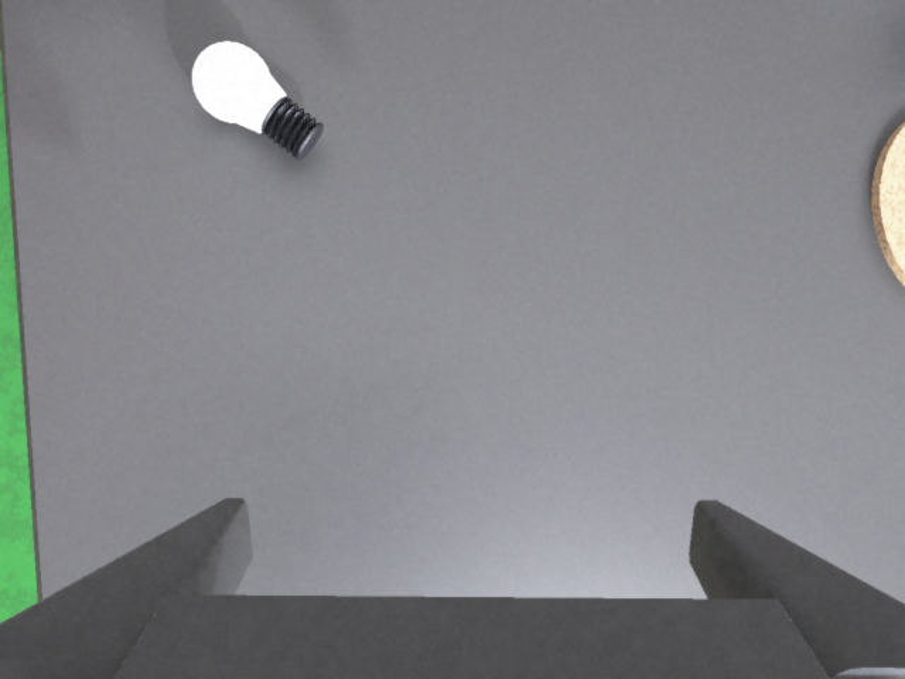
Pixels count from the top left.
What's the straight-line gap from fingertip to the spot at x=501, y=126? 15.2 cm.
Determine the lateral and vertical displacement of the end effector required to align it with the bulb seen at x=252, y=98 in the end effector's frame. Left by 6.4 cm and up by 8.2 cm.
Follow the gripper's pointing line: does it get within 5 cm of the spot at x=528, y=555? No.
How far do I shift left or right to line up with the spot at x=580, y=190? Right by 4.0 cm.
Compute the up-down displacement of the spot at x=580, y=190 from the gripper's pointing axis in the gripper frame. Up by 5.3 cm.
